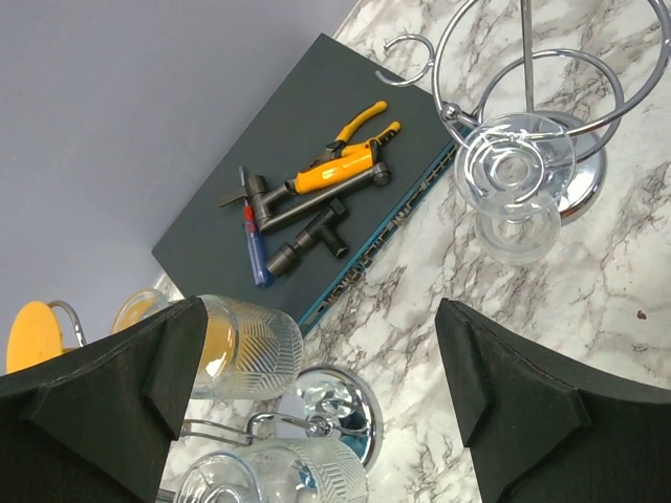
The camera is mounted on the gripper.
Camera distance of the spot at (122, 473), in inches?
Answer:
Its depth is about 3.5 in.
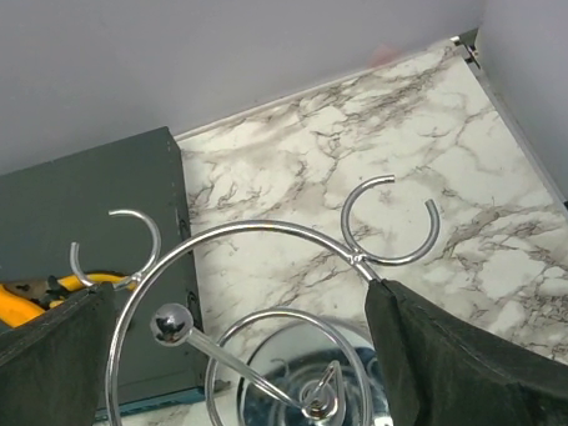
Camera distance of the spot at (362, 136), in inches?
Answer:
Its depth is about 21.4 in.
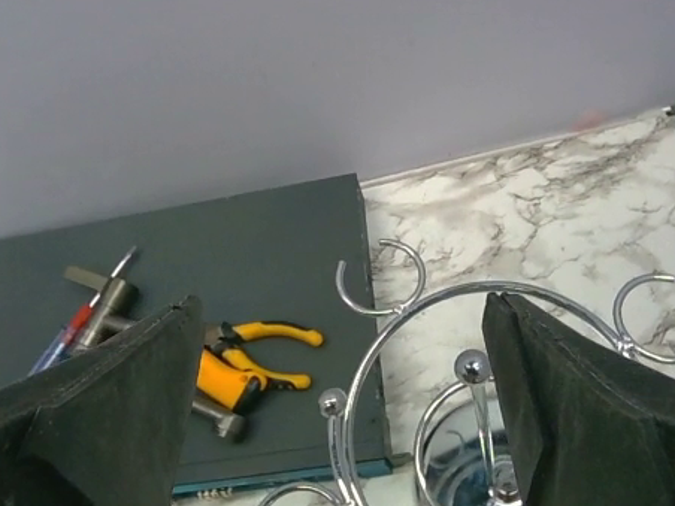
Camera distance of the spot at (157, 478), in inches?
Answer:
Its depth is about 4.8 in.
